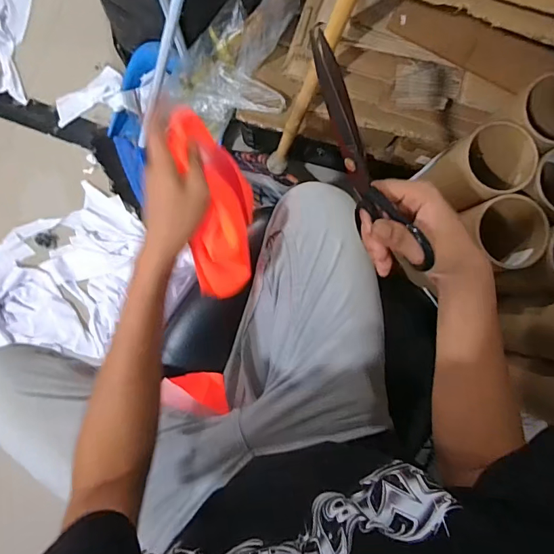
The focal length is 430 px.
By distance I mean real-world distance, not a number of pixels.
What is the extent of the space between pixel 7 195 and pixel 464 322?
3.613 ft

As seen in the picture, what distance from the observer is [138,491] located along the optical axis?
1.372 ft

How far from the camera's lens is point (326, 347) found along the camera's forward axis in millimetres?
547

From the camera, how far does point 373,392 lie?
57.4cm

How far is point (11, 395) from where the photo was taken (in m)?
0.564

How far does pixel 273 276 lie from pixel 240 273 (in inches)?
3.30

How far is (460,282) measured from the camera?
1.320ft

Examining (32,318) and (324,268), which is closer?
(324,268)

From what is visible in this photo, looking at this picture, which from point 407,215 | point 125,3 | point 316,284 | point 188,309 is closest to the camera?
point 407,215

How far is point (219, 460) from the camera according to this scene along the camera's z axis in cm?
55.5

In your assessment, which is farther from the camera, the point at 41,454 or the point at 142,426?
the point at 41,454

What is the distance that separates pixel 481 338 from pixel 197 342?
1.416 feet

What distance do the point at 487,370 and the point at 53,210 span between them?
1037 millimetres

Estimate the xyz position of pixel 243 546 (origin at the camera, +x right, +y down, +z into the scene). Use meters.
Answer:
(-0.026, 0.209, 0.330)

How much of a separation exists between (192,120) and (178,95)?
1.735 feet

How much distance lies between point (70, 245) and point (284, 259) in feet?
2.378

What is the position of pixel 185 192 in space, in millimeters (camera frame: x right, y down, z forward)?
(-89, -83, 417)

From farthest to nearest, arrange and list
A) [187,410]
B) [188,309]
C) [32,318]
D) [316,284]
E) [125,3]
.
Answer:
[32,318]
[125,3]
[188,309]
[187,410]
[316,284]

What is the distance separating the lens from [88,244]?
1051 mm

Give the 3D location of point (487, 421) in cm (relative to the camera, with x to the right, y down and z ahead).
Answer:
(20.4, 14.0, 41.2)

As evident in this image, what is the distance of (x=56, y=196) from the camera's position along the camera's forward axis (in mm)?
1066

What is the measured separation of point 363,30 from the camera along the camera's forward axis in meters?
0.612

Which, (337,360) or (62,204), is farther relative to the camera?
(62,204)
